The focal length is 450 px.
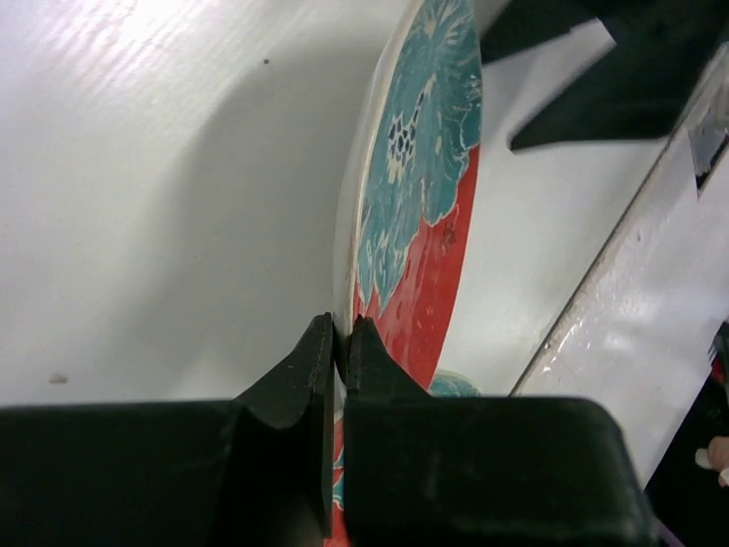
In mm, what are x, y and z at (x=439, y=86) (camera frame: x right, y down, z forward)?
(31, -83, 197)

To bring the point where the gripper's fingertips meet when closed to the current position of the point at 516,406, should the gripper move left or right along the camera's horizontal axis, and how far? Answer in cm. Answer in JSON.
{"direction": "right", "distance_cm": 1.8}

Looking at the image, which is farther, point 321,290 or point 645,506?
point 321,290

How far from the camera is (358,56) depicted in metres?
0.231

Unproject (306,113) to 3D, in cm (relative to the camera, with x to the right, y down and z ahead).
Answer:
(-3.1, -8.1, 22.4)

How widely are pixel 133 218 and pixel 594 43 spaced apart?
0.352 meters

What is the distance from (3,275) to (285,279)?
122 mm

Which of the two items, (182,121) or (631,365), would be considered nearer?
(182,121)

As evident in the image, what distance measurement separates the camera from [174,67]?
0.604 ft

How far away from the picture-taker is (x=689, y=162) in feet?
1.684

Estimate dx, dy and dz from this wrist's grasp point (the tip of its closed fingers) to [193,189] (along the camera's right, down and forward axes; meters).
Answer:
(-0.074, -0.057, 0.054)

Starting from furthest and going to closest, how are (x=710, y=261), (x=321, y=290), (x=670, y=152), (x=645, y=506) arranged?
(x=710, y=261)
(x=670, y=152)
(x=321, y=290)
(x=645, y=506)

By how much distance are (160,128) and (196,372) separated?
0.121 metres

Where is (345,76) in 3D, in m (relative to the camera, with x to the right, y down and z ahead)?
(-0.012, -0.102, 0.231)

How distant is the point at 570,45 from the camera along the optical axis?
1.072 ft

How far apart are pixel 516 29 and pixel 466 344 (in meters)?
0.227

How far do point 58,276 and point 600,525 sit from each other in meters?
0.210

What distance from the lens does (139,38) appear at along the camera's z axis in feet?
0.571

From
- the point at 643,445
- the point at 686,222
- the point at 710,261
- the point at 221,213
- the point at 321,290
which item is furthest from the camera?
the point at 643,445

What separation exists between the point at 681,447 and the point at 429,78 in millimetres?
1029

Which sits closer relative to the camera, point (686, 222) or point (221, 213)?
point (221, 213)

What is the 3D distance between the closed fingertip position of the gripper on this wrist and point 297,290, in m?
0.109

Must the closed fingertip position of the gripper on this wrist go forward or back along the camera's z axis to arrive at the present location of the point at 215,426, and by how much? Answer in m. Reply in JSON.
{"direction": "back", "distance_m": 0.113}

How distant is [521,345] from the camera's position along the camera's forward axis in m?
0.415

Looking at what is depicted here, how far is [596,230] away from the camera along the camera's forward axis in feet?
1.425

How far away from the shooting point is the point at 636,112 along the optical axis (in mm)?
223

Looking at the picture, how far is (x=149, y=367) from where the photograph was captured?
0.216 m
